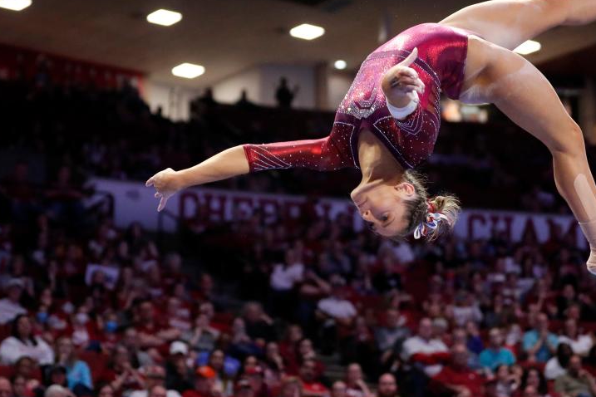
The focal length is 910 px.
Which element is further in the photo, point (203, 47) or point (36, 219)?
point (203, 47)

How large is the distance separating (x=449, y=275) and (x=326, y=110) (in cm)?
708

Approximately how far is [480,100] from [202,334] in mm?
4742

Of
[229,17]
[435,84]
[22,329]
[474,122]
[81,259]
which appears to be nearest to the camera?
[435,84]

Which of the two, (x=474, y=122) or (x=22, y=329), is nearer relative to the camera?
(x=22, y=329)

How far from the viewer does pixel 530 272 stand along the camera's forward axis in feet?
35.8

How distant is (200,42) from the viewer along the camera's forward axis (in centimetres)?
1506

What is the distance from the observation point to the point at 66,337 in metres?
7.10

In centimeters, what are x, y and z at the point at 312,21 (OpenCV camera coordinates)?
(20, -254, 1302)

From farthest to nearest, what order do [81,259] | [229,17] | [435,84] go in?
[229,17], [81,259], [435,84]

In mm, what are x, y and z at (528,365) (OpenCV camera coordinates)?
(2102, 1528, 8347)

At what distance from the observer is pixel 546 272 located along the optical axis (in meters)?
10.9

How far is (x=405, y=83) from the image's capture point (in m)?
3.15

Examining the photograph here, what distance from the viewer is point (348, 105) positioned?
3614mm

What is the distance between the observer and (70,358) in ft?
22.9

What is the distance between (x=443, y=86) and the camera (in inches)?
151

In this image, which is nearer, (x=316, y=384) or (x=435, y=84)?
(x=435, y=84)

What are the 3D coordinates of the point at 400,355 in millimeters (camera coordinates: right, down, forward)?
(931, 1433, 8334)

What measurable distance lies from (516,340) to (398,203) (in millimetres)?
5826

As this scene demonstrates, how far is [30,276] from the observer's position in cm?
828

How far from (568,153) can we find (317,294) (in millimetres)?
5775

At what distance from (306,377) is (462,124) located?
8773mm

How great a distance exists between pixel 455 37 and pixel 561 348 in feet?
17.7
